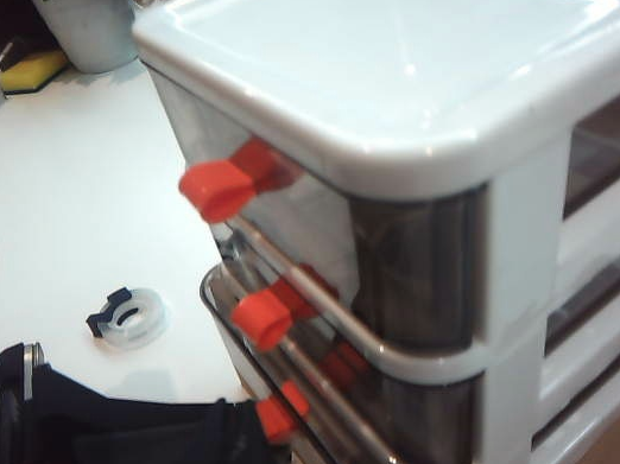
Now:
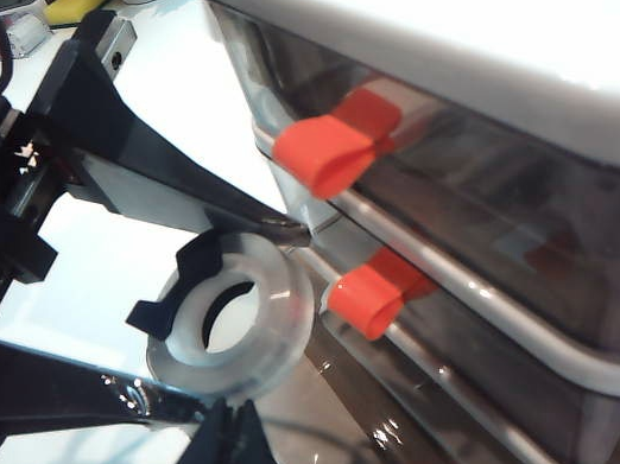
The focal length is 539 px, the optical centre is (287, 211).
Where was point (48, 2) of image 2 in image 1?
[2, 70]
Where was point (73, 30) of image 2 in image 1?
[27, 96]
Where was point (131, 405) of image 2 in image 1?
moved
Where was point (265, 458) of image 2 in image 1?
on the gripper
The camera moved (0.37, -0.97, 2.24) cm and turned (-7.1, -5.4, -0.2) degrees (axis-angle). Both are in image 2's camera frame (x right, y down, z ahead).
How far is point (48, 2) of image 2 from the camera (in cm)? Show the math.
Match in image 1: (2, 70)
Lens distortion: small
Without the rotation = (2, 70) rotated by (7.1, 5.4, 0.2) degrees = (55, 3)
Shift in x = 55 - 48 = 7 px, too small to triangulate
Estimated depth ≈ 90.7 cm
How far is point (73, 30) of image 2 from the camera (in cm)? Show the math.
Match in image 1: (27, 96)
Lens distortion: small
Without the rotation = (27, 96) rotated by (7.1, 5.4, 0.2) degrees = (80, 29)
Shift in x = 80 - 73 = 7 px, too small to triangulate
Estimated depth ≈ 87.8 cm
